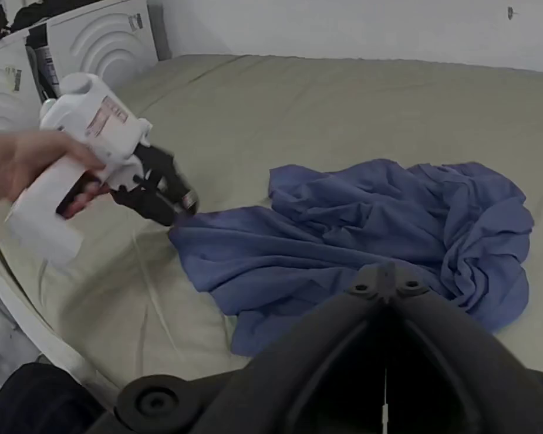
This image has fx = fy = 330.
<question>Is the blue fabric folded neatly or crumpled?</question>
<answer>The blue fabric is crumpled.</answer>
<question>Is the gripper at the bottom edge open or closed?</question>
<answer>The gripper at the bottom edge looks closed or almost closed.</answer>
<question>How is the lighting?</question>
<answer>Dim and fairly even</answer>
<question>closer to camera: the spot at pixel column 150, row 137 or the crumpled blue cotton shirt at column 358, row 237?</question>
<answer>crumpled blue cotton shirt at column 358, row 237</answer>
